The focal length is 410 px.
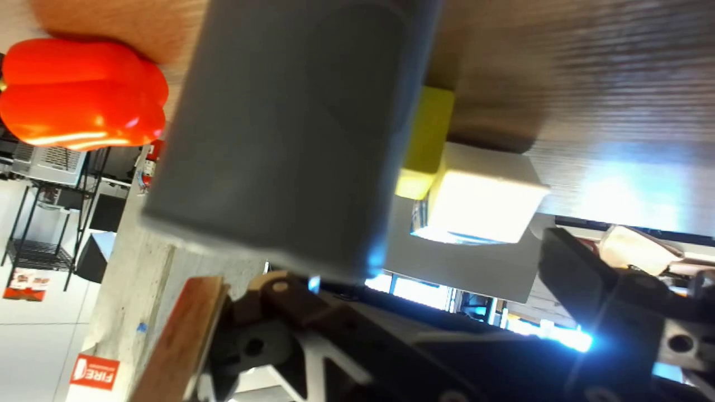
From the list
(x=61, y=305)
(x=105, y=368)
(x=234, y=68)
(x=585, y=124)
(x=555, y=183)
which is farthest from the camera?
(x=61, y=305)

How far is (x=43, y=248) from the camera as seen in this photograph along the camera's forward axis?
142.74 inches

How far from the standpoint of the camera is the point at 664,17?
79mm

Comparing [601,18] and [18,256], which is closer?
[601,18]

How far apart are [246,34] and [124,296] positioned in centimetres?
365.9

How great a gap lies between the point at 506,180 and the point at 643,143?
0.150ft

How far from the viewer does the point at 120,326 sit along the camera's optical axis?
120.31 inches

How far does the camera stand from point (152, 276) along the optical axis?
10.712ft

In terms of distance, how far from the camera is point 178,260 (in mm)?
3350

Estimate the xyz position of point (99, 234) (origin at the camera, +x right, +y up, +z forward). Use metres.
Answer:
(-2.497, -0.304, 3.944)

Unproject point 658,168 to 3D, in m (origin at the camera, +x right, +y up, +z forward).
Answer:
(0.115, 0.013, 0.159)

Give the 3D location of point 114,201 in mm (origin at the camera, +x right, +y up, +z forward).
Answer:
(-2420, 8, 4049)

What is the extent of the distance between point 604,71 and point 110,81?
0.580 feet

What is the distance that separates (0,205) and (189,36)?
4.297 metres

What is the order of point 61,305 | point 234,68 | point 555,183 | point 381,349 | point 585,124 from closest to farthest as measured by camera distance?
point 234,68 → point 381,349 → point 585,124 → point 555,183 → point 61,305

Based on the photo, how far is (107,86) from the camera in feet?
0.551

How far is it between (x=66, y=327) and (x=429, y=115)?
15.265 feet

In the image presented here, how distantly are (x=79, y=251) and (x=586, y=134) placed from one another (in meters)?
4.575

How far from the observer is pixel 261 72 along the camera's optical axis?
0.061 meters

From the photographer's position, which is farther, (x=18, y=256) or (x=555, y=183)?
(x=18, y=256)

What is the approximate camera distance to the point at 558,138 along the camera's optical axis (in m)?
0.153

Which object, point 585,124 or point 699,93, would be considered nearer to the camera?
point 699,93

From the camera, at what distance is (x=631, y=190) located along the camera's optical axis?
19.5 centimetres
